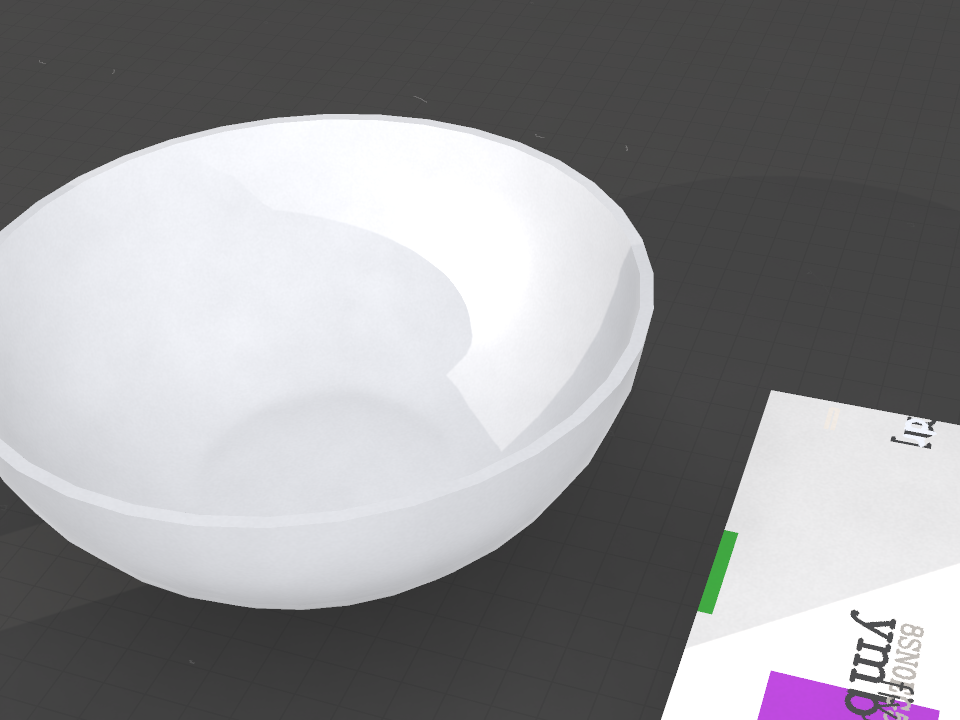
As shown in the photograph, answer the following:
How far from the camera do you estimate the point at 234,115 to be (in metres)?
0.54

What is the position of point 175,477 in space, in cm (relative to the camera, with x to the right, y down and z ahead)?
(-7.5, 2.9, 38.6)

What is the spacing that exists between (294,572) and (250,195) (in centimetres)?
14.5

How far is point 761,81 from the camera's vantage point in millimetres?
548

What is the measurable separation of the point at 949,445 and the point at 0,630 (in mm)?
216

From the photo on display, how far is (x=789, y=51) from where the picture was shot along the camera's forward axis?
56.5 cm

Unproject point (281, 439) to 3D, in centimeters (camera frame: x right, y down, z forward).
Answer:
(-5.0, 2.0, 39.7)

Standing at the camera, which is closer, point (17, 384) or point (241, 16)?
point (17, 384)

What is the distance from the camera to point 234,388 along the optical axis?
411 mm

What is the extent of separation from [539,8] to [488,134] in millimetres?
212

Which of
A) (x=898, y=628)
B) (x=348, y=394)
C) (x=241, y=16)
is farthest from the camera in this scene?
(x=241, y=16)

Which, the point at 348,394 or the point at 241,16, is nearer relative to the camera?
the point at 348,394

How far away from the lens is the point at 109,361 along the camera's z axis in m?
0.40

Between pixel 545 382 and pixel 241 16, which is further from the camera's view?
pixel 241 16

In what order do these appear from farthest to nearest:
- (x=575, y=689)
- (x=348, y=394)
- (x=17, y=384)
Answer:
(x=348, y=394)
(x=17, y=384)
(x=575, y=689)

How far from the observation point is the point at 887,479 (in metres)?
0.34

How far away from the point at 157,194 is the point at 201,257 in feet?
0.07

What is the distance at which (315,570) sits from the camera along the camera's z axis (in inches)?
11.93

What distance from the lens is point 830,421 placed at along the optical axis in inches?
14.07

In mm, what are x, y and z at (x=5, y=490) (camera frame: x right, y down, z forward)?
(-118, 32, 392)

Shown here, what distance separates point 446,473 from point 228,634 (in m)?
0.07

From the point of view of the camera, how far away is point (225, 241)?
0.42 m

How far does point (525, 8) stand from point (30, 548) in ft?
1.03
